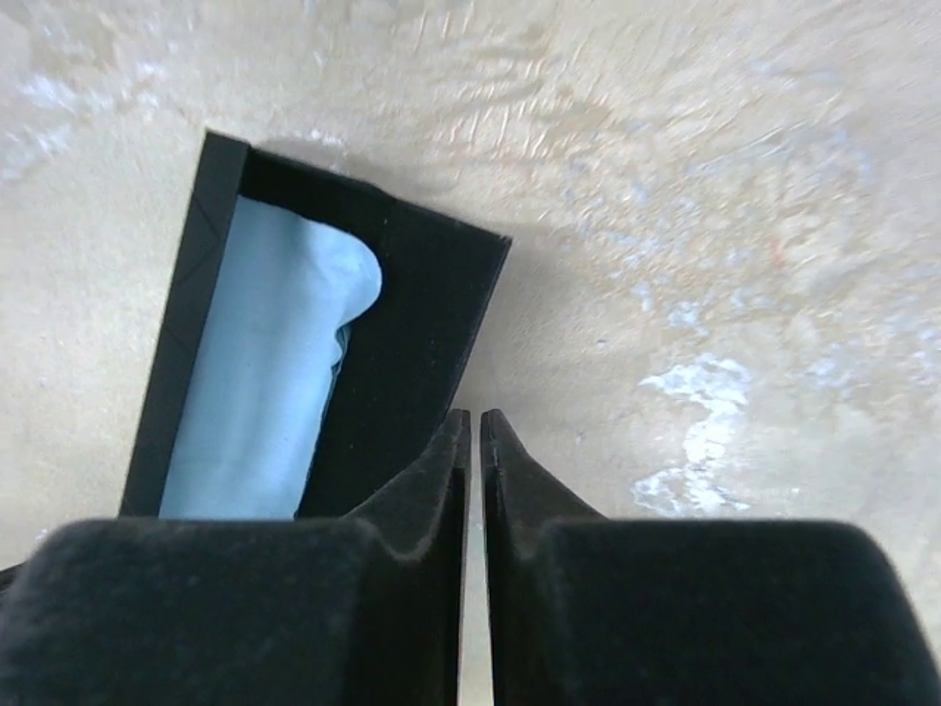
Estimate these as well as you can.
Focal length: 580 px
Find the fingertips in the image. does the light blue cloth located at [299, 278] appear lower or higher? Higher
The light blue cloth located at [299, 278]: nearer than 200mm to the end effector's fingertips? Yep
